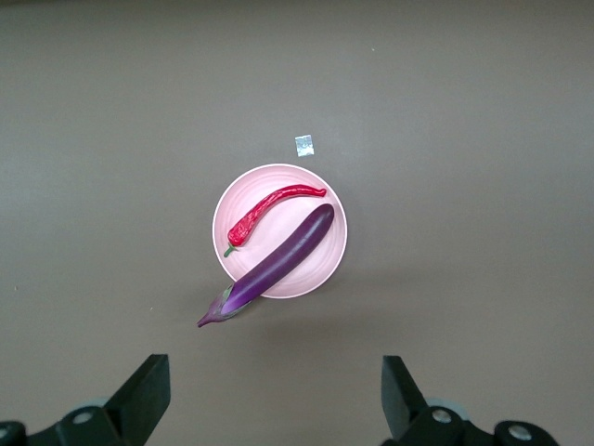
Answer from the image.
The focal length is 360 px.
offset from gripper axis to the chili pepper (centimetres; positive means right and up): -4.5, +6.0
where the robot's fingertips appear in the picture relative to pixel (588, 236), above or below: below
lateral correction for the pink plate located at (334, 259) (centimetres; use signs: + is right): +6.0
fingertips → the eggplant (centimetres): 32.4
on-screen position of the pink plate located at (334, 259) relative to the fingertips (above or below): above
